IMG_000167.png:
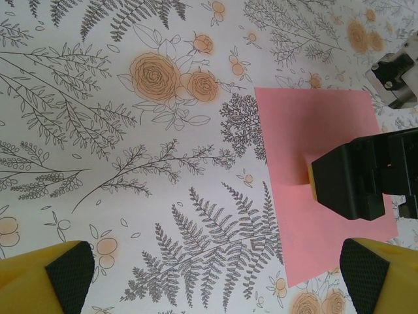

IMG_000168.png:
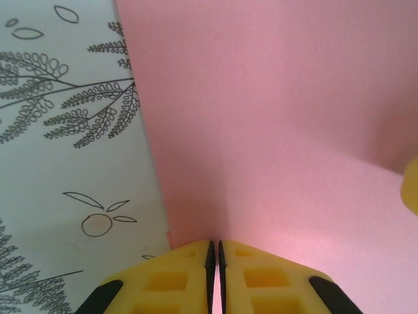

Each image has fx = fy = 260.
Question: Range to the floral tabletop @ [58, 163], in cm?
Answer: 7.0 centimeters

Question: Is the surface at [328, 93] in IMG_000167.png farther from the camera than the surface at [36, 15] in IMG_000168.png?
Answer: yes

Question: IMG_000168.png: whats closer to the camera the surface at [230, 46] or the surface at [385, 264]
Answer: the surface at [230, 46]

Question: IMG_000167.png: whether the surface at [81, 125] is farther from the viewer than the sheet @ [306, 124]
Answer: no

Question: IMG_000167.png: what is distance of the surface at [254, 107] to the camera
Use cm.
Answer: 24.2 centimeters

